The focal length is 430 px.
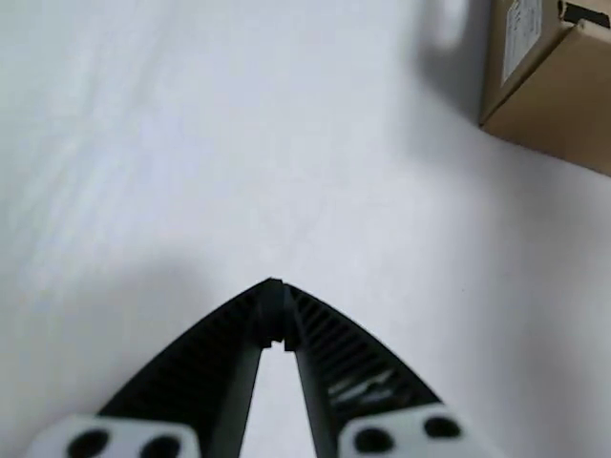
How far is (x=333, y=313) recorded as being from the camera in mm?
113

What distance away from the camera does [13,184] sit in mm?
165

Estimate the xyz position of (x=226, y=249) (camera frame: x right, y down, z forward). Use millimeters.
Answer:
(-31, 8, 169)

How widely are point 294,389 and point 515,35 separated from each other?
18.9cm

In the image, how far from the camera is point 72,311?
0.492ft

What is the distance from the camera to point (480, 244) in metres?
0.190

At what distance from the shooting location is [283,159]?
0.190 meters

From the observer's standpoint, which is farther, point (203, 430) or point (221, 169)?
point (221, 169)

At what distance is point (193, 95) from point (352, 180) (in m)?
0.082

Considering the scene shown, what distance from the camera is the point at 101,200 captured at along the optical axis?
168 mm

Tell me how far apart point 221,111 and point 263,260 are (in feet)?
0.240

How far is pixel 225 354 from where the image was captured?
0.325 feet

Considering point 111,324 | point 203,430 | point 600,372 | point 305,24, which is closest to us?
point 203,430

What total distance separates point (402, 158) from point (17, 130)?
16.4 cm

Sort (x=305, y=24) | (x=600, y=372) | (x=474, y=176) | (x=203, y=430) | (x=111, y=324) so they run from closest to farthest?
(x=203, y=430) < (x=111, y=324) < (x=600, y=372) < (x=474, y=176) < (x=305, y=24)

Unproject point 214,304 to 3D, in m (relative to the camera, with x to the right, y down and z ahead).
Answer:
(-0.034, 0.028, 0.159)

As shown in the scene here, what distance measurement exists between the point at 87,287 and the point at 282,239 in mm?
73

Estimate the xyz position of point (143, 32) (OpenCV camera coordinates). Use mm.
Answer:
(-77, -93, 205)

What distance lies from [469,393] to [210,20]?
205mm

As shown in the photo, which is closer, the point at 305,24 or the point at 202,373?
the point at 202,373

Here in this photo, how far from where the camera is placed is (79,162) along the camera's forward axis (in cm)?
17.3

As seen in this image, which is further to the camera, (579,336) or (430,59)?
(430,59)

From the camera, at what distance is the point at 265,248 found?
172 mm
